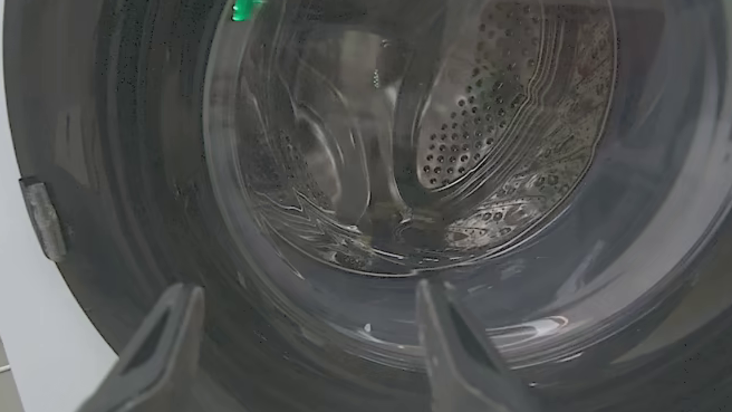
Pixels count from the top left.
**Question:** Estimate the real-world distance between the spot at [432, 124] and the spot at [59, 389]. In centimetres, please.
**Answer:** 33.4 cm

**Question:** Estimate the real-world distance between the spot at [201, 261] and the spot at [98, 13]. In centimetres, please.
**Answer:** 15.3 cm

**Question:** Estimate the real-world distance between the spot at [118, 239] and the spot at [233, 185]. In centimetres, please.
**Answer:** 8.0 cm

